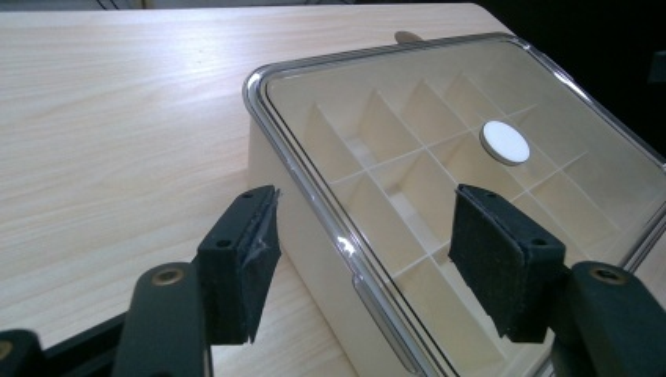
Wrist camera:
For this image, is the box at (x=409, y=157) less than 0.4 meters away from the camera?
Yes.

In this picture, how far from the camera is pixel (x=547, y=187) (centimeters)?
Roughly 28.7 centimeters.

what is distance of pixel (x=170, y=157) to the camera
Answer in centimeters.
Roughly 23.7 centimeters.

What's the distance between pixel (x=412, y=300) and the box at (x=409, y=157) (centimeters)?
Roughly 9.7 centimeters.

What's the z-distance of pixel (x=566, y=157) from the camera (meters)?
Roughly 0.316 meters.

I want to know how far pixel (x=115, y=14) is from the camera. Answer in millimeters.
Roughly 300 millimeters.

